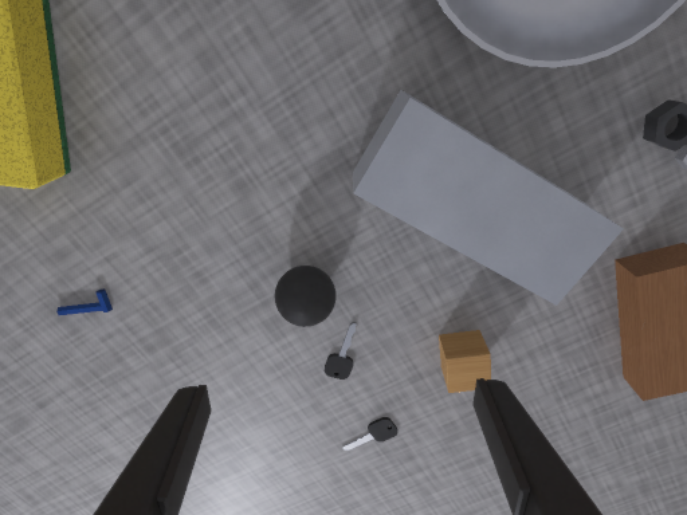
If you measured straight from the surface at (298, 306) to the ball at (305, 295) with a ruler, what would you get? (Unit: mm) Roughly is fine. About 8 mm, straight-line.
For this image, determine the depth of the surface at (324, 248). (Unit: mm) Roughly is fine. 333 mm from the camera.
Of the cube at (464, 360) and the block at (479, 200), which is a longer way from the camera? I'd go with the cube.
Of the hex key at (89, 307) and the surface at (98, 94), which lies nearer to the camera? The surface at (98, 94) is the nearer one.
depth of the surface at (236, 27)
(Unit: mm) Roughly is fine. 275 mm or so.
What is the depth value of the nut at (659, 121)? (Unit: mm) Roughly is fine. Looks like 281 mm.
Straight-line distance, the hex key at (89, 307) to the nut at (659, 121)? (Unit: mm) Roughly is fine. The distance is about 405 mm.
